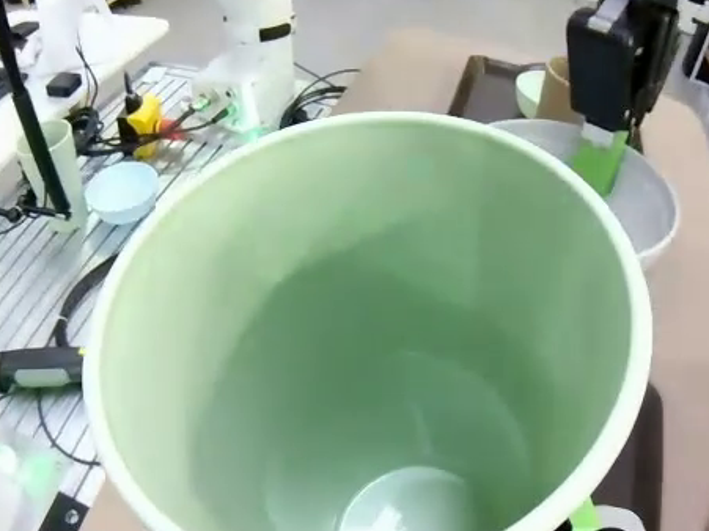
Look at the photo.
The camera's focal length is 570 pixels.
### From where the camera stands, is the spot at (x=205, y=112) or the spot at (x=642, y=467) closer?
The spot at (x=642, y=467)

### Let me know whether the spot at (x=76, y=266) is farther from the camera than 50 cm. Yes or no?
Yes

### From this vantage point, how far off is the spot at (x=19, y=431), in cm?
57.9 cm

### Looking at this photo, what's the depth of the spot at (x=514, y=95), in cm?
85.6 cm

